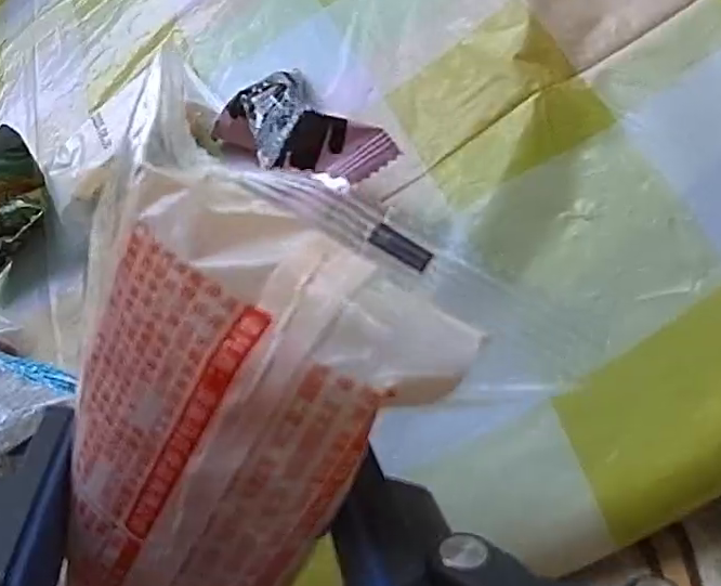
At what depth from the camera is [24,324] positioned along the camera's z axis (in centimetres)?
23.5

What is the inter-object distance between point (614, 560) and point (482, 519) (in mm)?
35

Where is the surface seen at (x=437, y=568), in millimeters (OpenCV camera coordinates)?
(11, 35, 81)

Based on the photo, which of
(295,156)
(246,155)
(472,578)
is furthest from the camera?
(246,155)

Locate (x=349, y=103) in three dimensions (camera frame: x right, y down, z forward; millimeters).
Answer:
(-2, -62, 214)

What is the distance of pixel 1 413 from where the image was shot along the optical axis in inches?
6.97

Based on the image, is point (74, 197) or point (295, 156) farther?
point (74, 197)

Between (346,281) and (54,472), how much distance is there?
0.053m

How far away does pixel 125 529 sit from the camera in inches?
3.51

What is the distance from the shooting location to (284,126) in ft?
0.578

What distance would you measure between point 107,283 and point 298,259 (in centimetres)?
2.7

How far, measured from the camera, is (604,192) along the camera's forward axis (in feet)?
0.552

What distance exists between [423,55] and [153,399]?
6.37 inches

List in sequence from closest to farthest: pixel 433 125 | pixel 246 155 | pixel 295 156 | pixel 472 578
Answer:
1. pixel 472 578
2. pixel 295 156
3. pixel 433 125
4. pixel 246 155

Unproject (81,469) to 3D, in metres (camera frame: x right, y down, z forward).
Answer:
(-0.040, 0.027, 0.090)

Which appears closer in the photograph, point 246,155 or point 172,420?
point 172,420

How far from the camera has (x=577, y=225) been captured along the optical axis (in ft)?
0.552

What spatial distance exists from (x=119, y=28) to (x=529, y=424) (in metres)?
0.262

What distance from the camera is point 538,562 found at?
142 mm

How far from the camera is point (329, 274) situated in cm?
8.3

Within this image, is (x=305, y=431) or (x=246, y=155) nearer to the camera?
(x=305, y=431)

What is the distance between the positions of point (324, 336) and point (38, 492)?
0.048 metres

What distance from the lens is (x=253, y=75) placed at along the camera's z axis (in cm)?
23.8
